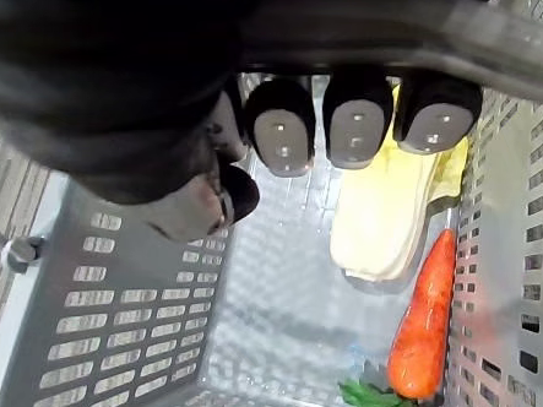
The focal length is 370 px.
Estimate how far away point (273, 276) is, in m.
0.365
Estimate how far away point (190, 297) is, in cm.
31.3
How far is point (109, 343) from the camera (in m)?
0.228
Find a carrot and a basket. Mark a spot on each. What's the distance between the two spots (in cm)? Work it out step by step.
Carrot: pixel (410, 370), depth ≈ 28.7 cm
Basket: pixel (142, 347), depth ≈ 25.6 cm
Gap in the image plane ≈ 19.7 cm
Depth gap = 28.7 − 25.6 = 3.1 cm
Distance = √(gap in the image plane² + depth gap²) = √(19.7² + 3.1²) = 19.9 cm
